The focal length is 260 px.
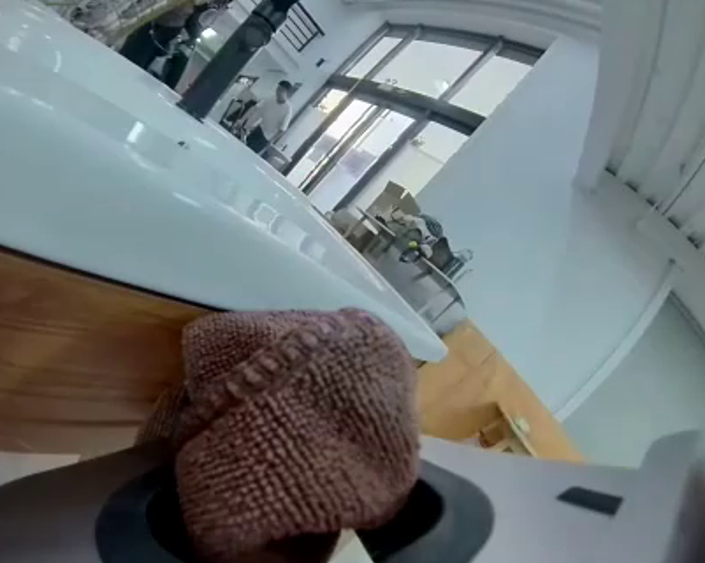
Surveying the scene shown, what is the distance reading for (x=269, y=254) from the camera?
7.7cm

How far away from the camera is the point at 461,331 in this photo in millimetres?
2138

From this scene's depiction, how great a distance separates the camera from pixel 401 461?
2.60 inches

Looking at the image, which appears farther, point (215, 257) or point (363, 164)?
point (363, 164)

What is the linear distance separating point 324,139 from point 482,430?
4372 millimetres

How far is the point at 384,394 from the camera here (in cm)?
6.8

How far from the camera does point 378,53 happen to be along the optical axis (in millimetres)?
4208

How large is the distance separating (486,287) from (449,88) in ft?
9.758

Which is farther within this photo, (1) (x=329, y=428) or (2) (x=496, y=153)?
(2) (x=496, y=153)

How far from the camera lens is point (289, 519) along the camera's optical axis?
50 millimetres

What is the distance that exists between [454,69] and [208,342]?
4.944 meters

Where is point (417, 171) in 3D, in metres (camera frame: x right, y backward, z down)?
(0.855, -3.334, -1.383)

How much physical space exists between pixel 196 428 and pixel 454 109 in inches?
165.27

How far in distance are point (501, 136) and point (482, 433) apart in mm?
2827

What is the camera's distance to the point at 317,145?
4.178 meters

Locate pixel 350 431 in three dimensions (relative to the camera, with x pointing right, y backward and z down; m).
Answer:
(0.001, -0.063, 0.039)

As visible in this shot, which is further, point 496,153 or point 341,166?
point 341,166

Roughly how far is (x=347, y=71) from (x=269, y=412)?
5.935 meters

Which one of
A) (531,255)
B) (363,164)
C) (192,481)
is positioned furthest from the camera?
(363,164)

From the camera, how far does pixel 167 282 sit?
0.183 ft

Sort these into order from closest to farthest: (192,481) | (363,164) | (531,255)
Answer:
(192,481) → (531,255) → (363,164)

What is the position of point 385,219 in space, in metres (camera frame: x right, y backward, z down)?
(0.299, -2.348, -0.543)

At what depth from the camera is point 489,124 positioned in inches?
108.20
